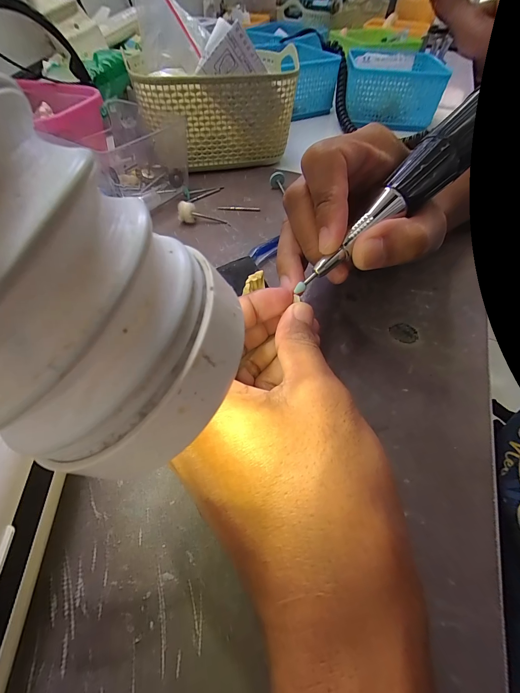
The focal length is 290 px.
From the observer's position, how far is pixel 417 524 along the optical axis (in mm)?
132

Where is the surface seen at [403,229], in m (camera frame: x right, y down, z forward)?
(0.066, -0.053, 0.132)

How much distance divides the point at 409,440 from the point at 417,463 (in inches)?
0.45

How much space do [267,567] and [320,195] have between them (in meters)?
0.144

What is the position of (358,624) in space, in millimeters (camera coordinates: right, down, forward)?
(22, 63, 65)

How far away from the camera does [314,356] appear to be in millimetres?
116

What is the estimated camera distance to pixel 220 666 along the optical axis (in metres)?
0.104

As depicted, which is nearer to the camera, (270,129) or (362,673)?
(362,673)

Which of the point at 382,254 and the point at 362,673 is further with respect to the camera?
the point at 382,254

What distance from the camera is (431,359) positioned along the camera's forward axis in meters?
0.186

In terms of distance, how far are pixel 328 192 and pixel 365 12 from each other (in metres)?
0.932

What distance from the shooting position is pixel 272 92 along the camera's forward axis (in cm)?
28.3

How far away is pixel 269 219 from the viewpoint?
0.278 metres

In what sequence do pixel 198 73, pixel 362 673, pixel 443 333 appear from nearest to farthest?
pixel 362 673 → pixel 443 333 → pixel 198 73

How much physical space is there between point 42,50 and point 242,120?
1.070 ft

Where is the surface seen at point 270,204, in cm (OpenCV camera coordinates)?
(1.0, -14.3, 29.1)

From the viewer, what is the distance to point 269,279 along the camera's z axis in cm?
23.0

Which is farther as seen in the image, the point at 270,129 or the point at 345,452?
the point at 270,129

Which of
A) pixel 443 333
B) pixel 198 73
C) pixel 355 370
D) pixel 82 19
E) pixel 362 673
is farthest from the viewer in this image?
pixel 82 19

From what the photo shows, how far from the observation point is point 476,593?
0.117m

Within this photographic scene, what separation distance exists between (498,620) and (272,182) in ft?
1.154

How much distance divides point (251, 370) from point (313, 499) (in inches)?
3.30

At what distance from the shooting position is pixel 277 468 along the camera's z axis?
8.2cm
